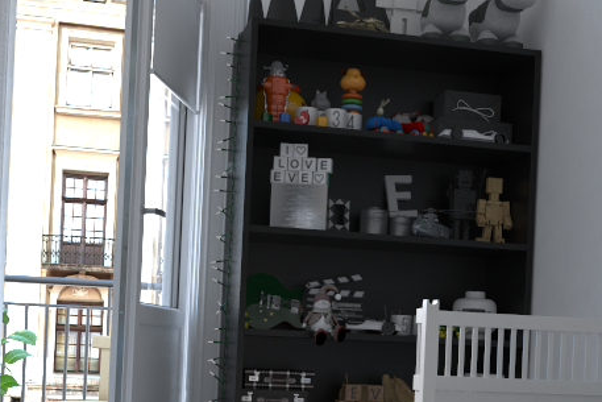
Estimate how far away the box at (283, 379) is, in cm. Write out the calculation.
Edges: (243, 379), (312, 380)
Actual size: about 21.6 cm
Size in the image = sqrt((312 - 243)^2 + (380 - 379)^2) = 69 px
Focal length: about 1170 px
Distance from the camera = focal length * actual size / size in the image = 1170 * 21.6 / 69 = 366.3 cm
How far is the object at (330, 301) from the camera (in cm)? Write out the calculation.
Edges: (304, 318), (365, 318)
Actual size: about 19.5 cm
Size in the image = 365 - 304 = 61 px
Distance from the camera = focal length * actual size / size in the image = 1170 * 19.5 / 61 = 374.0 cm
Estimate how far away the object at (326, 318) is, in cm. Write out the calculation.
Edges: (321, 285), (321, 344)
Actual size: about 17.6 cm
Size in the image = 344 - 285 = 59 px
Distance from the camera = focal length * actual size / size in the image = 1170 * 17.6 / 59 = 349.0 cm
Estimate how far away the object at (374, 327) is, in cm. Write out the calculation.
Edges: (346, 325), (409, 328)
Actual size: about 19.2 cm
Size in the image = sqrt((409 - 346)^2 + (328 - 325)^2) = 63 px
Distance from the camera = focal length * actual size / size in the image = 1170 * 19.2 / 63 = 356.6 cm
